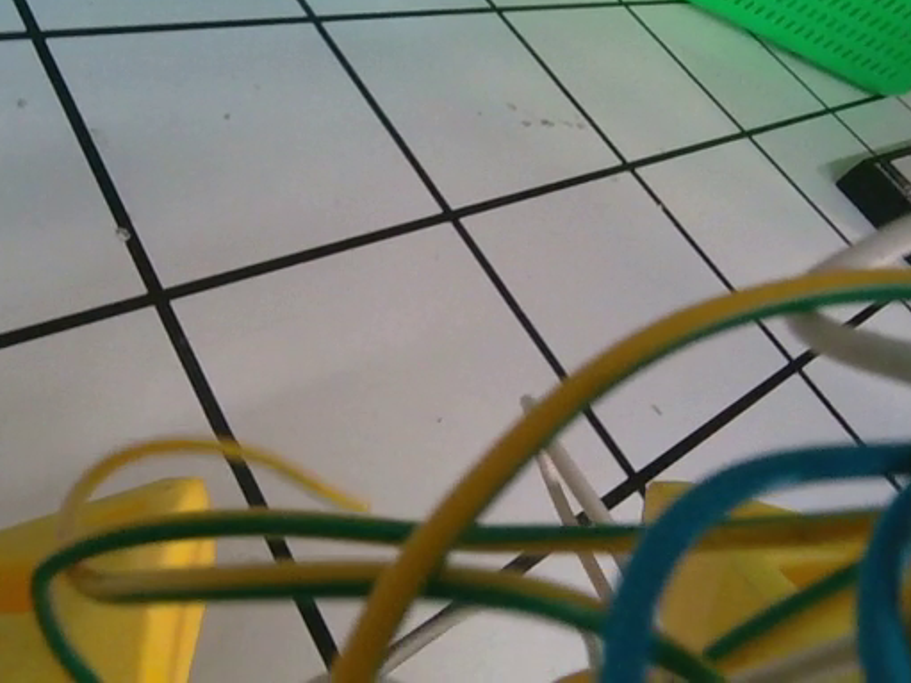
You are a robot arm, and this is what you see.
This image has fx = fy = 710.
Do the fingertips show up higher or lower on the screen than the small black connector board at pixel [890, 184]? In the photo, the fingertips appear lower than the small black connector board at pixel [890, 184].
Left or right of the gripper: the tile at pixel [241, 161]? For the tile at pixel [241, 161], it's left.
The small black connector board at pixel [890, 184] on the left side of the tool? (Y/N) N
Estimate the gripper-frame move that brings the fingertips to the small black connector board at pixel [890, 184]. It's 230 millimeters to the right, 47 millimeters down and 255 millimeters forward.
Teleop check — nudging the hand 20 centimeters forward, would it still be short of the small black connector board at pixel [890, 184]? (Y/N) Y
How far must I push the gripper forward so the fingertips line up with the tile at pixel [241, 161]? Looks like 137 millimeters.
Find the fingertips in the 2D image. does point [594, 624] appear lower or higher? In the 2D image, point [594, 624] appears lower than the fingertips.
